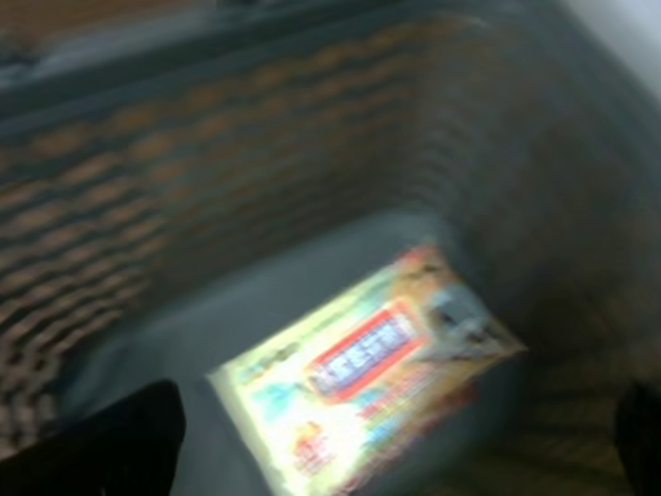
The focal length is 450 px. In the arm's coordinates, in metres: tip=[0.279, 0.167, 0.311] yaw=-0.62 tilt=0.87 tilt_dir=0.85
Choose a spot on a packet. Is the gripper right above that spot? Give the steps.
Packet: pixel (364, 361)
Spot straight below the gripper: (352, 432)
Gap right in the image ≈ 0.007 m
Gap up in the image ≈ 0.053 m
Image right, in the arm's axes = (cos(yaw), sin(yaw)) = (cos(-0.62), sin(-0.62)) = (0.814, -0.581)
Image up, in the arm's axes = (-sin(yaw), cos(yaw)) = (0.581, 0.814)
Move = gap right × image right + gap up × image up = 0.007 × (0.814, -0.581) + 0.053 × (0.581, 0.814) = (0.036, 0.039) m
New position = tip + move = (0.279, 0.167) + (0.036, 0.039) = (0.315, 0.206) m
Length of the move = √(0.036² + 0.039²) = 0.053 m
Lined up (within 0.02 m)? 0.053 ≥ 0.02, so no
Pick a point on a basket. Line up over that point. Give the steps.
Basket: pixel (159, 164)
Spot straight below the gripper: (352, 432)
Gap right in the image ≈ -0.115 m
Gap up in the image ≈ 0.130 m
Image right, in the arm's axes = (cos(yaw), sin(yaw)) = (cos(-0.62), sin(-0.62)) = (0.814, -0.581)
Image up, in the arm's axes = (-sin(yaw), cos(yaw)) = (0.581, 0.814)
Move = gap right × image right + gap up × image up = -0.115 × (0.814, -0.581) + 0.130 × (0.581, 0.814) = (-0.018, 0.173) m
New position = tip + move = (0.279, 0.167) + (-0.018, 0.173) = (0.261, 0.340) m
Length of the move = √((-0.018)² + 0.173²) = 0.174 m
Lined up to begin with (within 0.02 m)? 0.174 ≥ 0.02, so no
